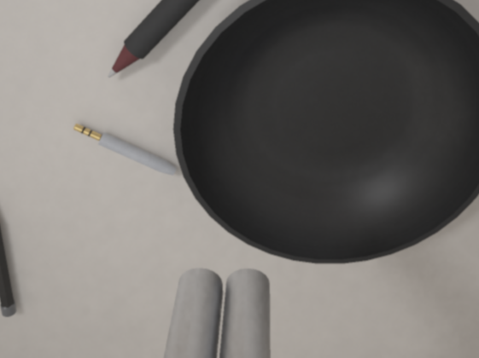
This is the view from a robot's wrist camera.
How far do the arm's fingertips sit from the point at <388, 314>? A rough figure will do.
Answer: The point at <388, 314> sits 221 mm from the gripper's fingertips.
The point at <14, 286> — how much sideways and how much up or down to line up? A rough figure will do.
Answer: Lining the jaws up with the point at <14, 286> requires a translation of 147 mm to the left and 135 mm down.
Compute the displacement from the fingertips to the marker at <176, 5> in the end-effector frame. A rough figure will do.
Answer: Measured from the fingertips in the gripper frame, the marker at <176, 5> lies 27 mm to the left, 44 mm up and 116 mm forward.
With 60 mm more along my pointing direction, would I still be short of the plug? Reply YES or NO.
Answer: YES
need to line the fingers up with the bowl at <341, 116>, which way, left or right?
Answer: Measured against the claw, the bowl lies right.
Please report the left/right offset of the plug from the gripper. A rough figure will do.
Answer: The left/right gap between the gripper fingers and the plug measures 58 mm to the left.
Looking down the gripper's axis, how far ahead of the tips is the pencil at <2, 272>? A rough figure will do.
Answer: The remaining forward travel before the fingers are even with the pencil at <2, 272> is 120 mm.
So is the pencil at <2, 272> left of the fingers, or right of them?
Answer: Horizontally, the pencil at <2, 272> is offset from the gripper to the left.
